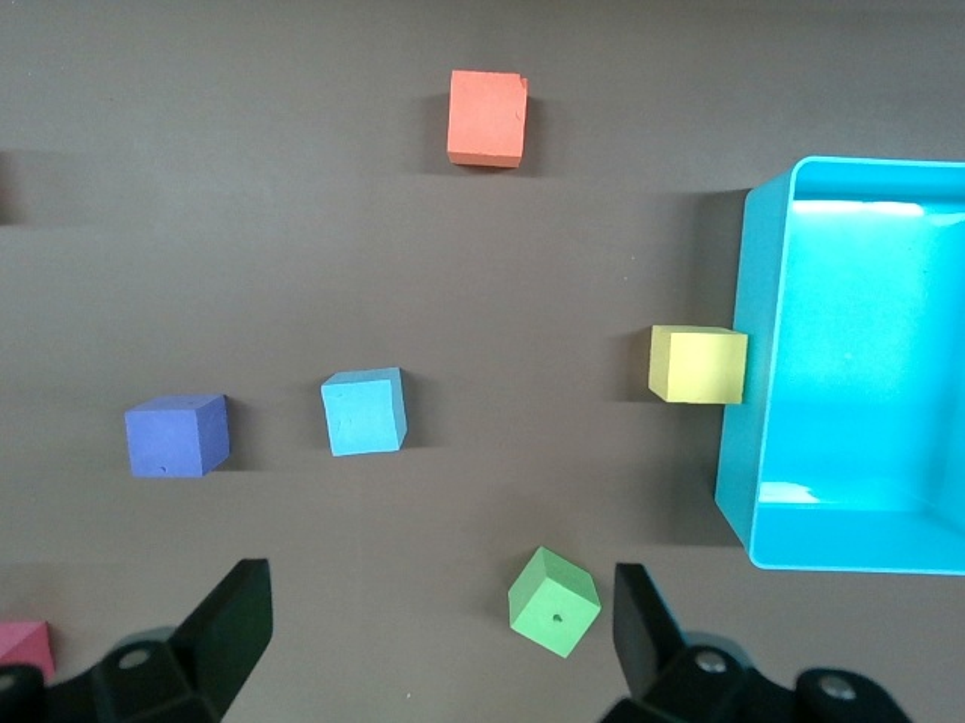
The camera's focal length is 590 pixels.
How wide does the block at 554,601 measure? [cm]
=> 8 cm.
